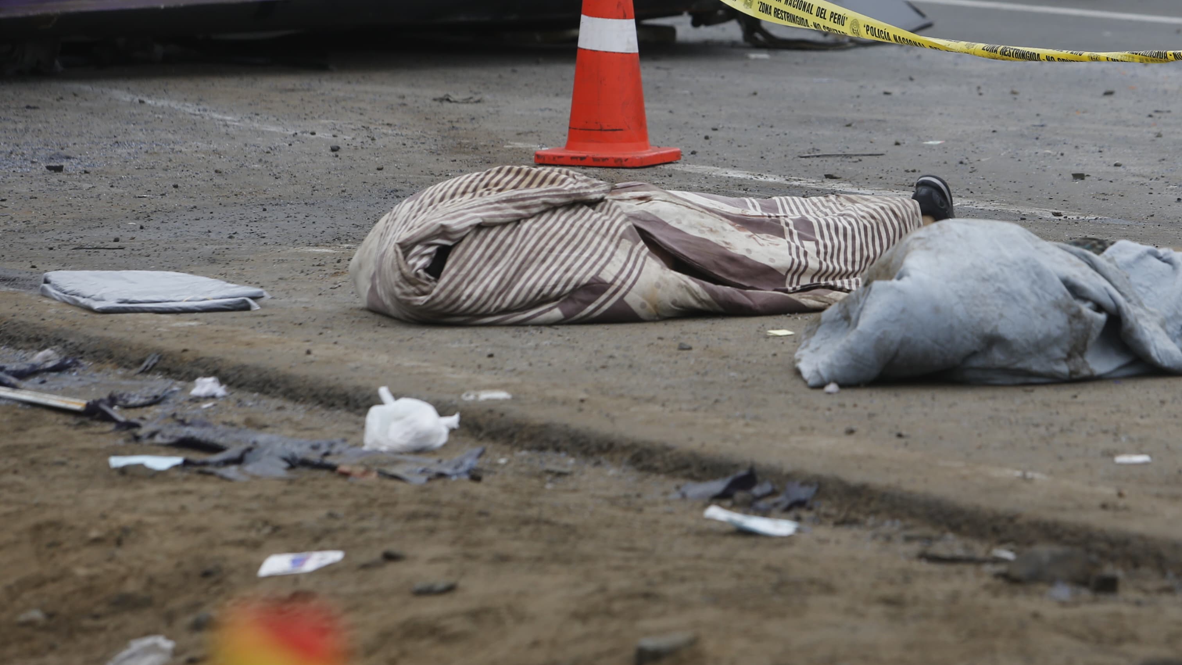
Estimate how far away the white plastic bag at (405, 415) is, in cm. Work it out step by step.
Opposite edges: (365, 418), (459, 418)
Actual size: about 17.1 cm
Size in the image = 459 - 365 = 94 px
Focal length: about 4310 px
Distance = focal length * actual size / size in the image = 4310 * 17.1 / 94 = 784.1 cm
